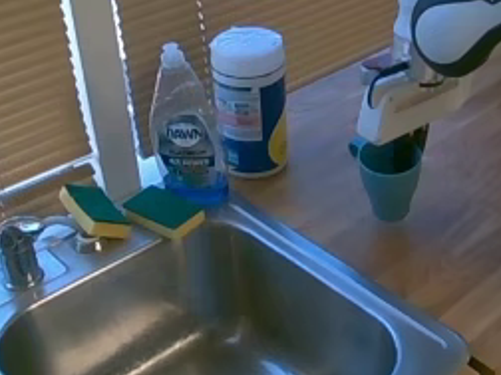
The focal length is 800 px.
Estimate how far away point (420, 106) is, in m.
1.03
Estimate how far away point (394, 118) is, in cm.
99.5
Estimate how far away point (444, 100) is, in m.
1.07
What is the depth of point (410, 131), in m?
1.05
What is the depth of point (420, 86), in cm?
100.8
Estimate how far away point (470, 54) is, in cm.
83.6
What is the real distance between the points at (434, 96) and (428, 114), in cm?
2.5
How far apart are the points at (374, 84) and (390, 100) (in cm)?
2.9
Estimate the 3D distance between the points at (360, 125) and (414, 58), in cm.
10.6
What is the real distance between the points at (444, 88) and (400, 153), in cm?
10.5
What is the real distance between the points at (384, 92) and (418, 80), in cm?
6.1
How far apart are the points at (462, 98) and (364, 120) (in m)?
0.18
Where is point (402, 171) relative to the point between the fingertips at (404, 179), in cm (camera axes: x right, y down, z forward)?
-0.5, -1.2, -1.7
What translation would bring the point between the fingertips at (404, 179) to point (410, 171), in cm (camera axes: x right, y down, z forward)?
0.6, -1.2, -1.8
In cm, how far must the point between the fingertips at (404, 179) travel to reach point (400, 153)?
4.9
